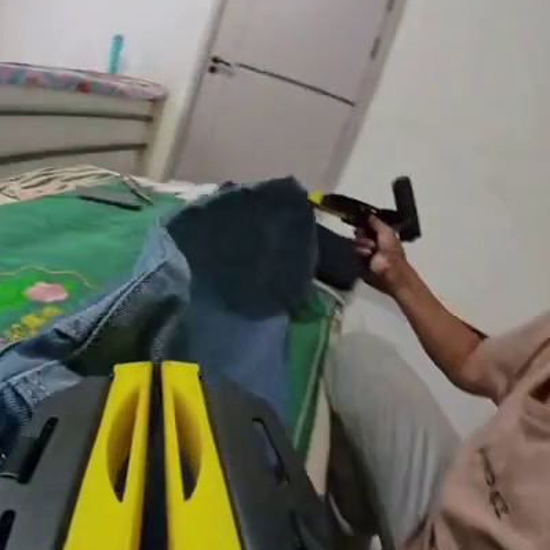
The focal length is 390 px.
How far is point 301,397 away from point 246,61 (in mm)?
2678

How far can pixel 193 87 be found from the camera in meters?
2.715

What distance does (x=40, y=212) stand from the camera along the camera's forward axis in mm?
793

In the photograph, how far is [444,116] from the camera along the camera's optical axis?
254.2 cm

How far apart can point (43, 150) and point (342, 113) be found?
192.4cm

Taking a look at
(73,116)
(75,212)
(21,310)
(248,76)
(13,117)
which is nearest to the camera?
(21,310)

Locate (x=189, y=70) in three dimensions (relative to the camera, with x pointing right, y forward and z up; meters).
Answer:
(-0.524, 2.687, 1.515)

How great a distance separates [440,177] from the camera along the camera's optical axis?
2649mm

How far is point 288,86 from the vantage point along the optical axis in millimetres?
2669

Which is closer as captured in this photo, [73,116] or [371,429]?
[371,429]

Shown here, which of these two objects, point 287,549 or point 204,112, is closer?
point 287,549

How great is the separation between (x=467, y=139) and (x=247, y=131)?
1521 millimetres

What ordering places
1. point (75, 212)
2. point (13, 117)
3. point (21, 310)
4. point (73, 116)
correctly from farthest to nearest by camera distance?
point (73, 116), point (13, 117), point (75, 212), point (21, 310)

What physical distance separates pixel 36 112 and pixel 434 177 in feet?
7.960

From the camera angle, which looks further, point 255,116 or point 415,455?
point 255,116

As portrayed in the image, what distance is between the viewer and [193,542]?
0.060 m

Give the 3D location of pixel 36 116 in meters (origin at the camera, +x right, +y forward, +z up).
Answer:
(-1.069, 1.603, 0.836)

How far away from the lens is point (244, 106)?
9.010 ft

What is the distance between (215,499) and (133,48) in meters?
3.283

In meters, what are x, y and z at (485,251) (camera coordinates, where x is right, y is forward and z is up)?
(1.510, 2.689, 0.230)

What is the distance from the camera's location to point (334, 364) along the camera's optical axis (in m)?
0.669

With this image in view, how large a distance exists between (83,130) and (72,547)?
2.436 meters

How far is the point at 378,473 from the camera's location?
0.547 m
